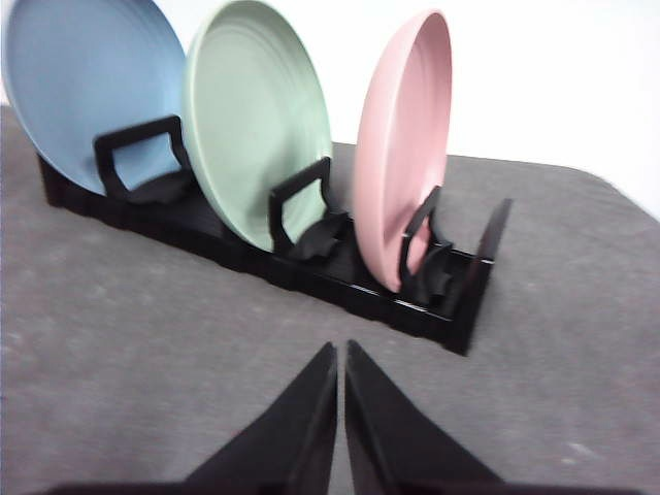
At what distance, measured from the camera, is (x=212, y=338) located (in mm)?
315

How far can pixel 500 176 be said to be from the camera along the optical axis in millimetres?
669

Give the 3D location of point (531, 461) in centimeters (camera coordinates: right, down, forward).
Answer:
(10.7, 12.0, 26.2)

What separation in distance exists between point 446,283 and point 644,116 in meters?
0.524

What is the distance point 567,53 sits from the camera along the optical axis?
65.3cm

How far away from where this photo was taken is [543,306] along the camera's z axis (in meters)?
0.395

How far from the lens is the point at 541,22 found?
0.634 m

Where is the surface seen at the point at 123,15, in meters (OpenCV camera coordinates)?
(-0.205, -0.218, 0.444)

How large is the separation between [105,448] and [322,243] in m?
0.226

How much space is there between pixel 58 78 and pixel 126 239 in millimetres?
145

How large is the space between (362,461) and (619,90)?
75.9 cm

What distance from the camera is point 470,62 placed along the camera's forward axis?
66.3cm

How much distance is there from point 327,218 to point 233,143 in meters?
0.113

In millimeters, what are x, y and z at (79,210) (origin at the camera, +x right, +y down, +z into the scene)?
(-239, -32, 432)

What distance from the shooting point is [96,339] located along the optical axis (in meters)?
0.301

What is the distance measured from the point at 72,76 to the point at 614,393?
1.620 feet

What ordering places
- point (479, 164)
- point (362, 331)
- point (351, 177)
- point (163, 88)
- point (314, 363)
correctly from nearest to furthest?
1. point (314, 363)
2. point (362, 331)
3. point (163, 88)
4. point (351, 177)
5. point (479, 164)

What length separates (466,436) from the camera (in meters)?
0.271

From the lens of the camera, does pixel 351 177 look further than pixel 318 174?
Yes

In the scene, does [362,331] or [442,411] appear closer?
[442,411]

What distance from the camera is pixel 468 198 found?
583mm

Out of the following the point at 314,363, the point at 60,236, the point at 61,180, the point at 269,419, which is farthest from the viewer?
the point at 61,180

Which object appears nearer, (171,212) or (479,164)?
(171,212)
